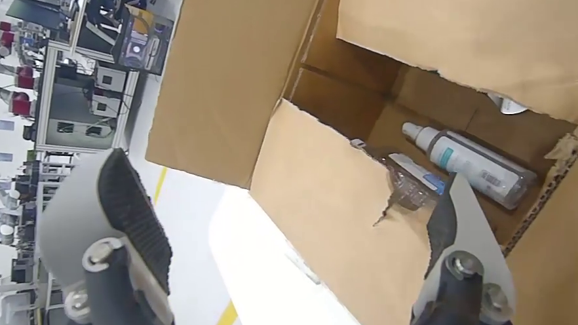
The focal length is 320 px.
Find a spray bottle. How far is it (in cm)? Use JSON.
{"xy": [493, 175], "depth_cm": 29.1}
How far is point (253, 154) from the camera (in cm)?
36.7
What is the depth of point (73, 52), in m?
2.657
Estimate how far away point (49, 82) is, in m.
2.973
